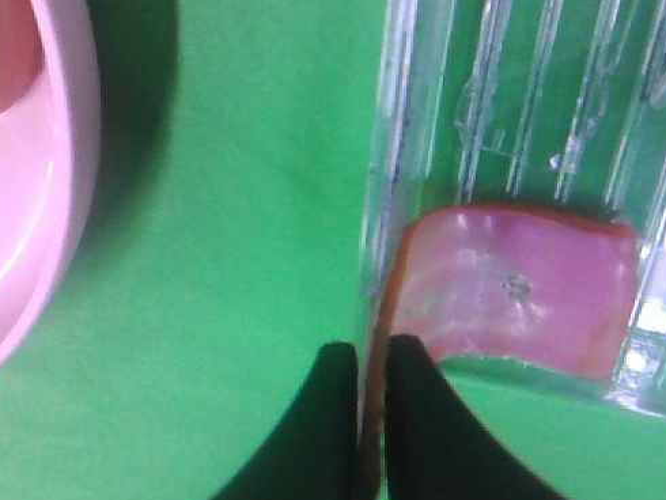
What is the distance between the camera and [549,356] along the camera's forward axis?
0.166 m

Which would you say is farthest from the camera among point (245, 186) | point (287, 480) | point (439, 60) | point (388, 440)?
point (245, 186)

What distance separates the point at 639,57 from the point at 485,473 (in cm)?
10.2

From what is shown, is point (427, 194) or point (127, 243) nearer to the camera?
point (427, 194)

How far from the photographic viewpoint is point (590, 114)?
0.147 m

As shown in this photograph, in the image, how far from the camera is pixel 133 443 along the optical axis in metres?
0.225

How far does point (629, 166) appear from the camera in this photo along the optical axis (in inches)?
5.93

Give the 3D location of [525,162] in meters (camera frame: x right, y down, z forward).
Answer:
(0.044, -0.020, 0.154)

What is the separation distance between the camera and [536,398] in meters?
0.187

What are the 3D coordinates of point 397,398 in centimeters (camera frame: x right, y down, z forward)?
(0.9, 2.1, 9.8)

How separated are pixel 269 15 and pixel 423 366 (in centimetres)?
9.0

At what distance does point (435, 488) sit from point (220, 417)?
147 mm

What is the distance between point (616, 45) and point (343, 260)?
8.2 cm

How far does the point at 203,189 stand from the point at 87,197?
0.096 feet

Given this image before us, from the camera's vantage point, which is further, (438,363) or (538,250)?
(438,363)

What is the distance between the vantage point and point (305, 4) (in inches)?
5.89

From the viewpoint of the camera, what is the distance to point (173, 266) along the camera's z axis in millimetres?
190

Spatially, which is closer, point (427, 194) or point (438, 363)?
point (427, 194)

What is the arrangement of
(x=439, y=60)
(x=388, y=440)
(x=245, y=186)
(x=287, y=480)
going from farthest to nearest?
(x=245, y=186) → (x=439, y=60) → (x=388, y=440) → (x=287, y=480)

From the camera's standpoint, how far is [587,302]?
0.514 ft

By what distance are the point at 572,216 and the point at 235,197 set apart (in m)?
0.083

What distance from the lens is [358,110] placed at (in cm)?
15.8

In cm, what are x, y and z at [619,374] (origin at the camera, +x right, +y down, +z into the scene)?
(7.3, 3.2, 17.4)
